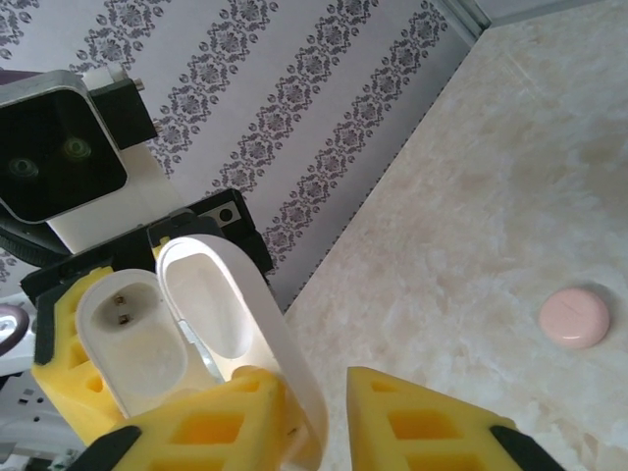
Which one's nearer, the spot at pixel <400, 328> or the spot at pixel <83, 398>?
spot at pixel <83, 398>
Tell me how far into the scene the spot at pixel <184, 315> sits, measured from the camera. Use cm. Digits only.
9
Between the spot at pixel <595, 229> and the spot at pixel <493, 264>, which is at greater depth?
spot at pixel <493, 264>
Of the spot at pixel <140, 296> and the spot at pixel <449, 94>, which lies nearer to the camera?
spot at pixel <140, 296>
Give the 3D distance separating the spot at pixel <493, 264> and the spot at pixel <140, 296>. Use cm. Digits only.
39
